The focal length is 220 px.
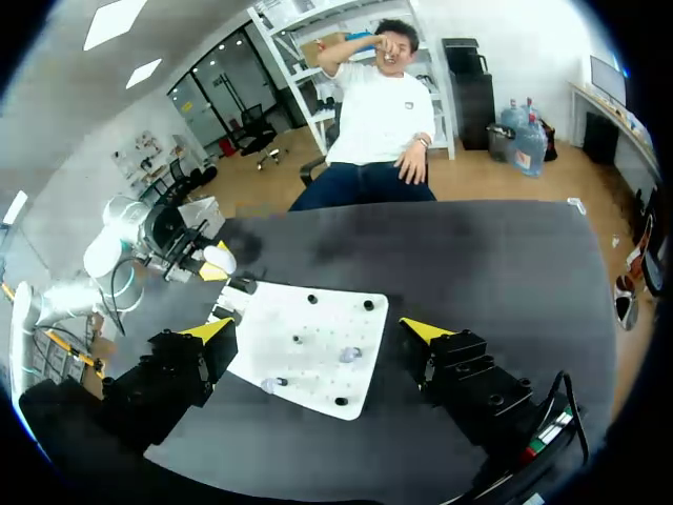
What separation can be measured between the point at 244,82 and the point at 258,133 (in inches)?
64.81

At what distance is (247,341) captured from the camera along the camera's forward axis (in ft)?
0.974

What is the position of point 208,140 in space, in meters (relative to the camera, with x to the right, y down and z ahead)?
(-2.589, -2.354, 4.117)

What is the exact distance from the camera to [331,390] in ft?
0.698

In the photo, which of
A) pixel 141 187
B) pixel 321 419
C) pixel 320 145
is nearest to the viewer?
pixel 321 419

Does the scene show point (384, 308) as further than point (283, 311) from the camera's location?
No

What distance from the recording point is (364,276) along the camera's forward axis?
1.009ft

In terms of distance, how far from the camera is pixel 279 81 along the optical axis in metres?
3.030

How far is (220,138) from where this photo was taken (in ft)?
13.317

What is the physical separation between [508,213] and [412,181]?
1.713 ft

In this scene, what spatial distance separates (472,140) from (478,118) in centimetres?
23.4

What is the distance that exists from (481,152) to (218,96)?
4.468 metres

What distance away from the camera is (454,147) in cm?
166.6

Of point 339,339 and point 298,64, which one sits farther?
point 298,64

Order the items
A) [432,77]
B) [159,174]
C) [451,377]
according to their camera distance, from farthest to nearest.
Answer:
[159,174] > [432,77] > [451,377]

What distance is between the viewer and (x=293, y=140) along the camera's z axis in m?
3.265

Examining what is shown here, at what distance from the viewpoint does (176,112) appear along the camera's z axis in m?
3.466

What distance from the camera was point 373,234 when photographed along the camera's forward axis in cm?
35.3

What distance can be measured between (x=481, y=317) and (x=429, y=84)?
6.263ft

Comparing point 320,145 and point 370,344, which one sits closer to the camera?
point 370,344

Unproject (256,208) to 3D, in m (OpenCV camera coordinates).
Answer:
(-0.702, -0.376, 2.205)

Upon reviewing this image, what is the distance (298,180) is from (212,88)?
3206 millimetres

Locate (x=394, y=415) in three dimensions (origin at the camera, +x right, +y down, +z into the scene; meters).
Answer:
(0.074, 0.177, 0.174)
